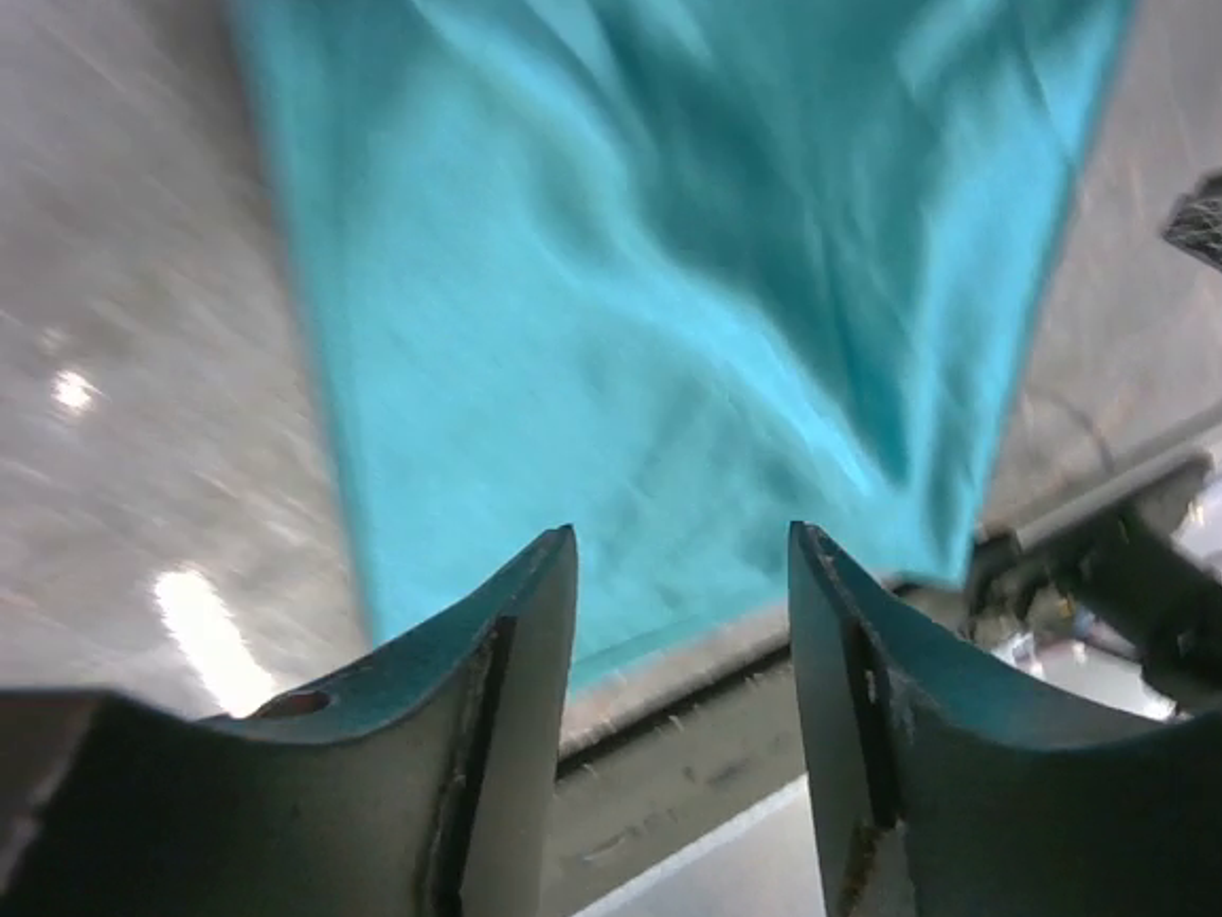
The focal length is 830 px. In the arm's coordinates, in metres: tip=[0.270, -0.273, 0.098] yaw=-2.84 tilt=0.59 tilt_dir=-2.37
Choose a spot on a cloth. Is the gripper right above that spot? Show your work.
Cloth: at (674, 223)
Going straight down, the gripper lands at: (499, 334)
Offset right in the image: about 0.051 m
Offset up in the image: about 0.020 m
Image right, in the arm's axes = (cos(yaw), sin(yaw)) = (cos(-2.84), sin(-2.84)) = (-0.955, -0.297)
Image up, in the arm's axes = (-sin(yaw), cos(yaw)) = (0.297, -0.955)
Move = offset right * image right + offset up * image up = 0.051 * (-0.955, -0.297) + 0.020 * (0.297, -0.955) = (-0.043, -0.034) m
Target = tip + move = (0.270, -0.273) + (-0.043, -0.034) = (0.227, -0.307) m
Distance to move = sqrt((-0.043)^2 + (-0.034)^2) = 0.055 m
Lined up (within 0.02 m)? 0.055 >= 0.02, so no
